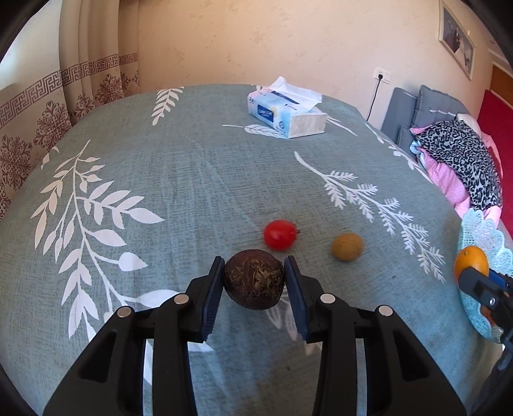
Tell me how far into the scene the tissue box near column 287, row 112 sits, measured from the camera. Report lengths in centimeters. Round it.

Looks like 27 cm.

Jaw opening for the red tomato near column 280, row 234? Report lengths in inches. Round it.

About 1 in across.

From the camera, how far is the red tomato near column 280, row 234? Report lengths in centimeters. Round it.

Estimated at 16 cm.

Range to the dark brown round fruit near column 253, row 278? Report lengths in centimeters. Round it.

I'd say 10 cm.

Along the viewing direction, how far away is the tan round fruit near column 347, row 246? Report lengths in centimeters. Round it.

Its depth is about 15 cm.

